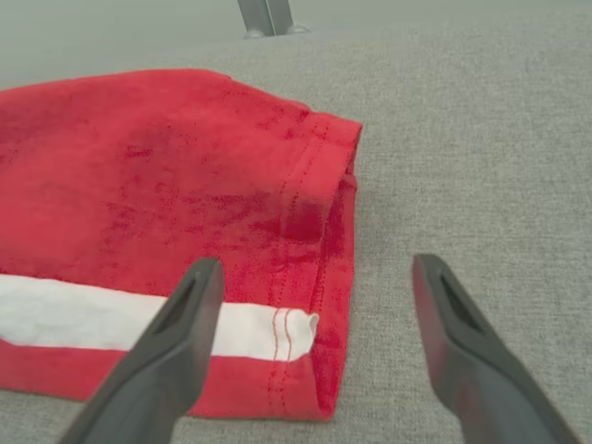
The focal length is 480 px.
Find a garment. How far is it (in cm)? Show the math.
Location: (39, 204)
Endpoints: (17, 390), (61, 81)
Apparent size = sqrt((61 - 17)^2 + (390 - 81)^2) = 312 px
True size: about 12.5 cm
Distance = focal length * true size / apparent size = 480 * 12.5 / 312 = 19.2 cm
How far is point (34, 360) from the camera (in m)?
0.182
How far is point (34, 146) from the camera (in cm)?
19.7
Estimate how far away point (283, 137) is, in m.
0.180
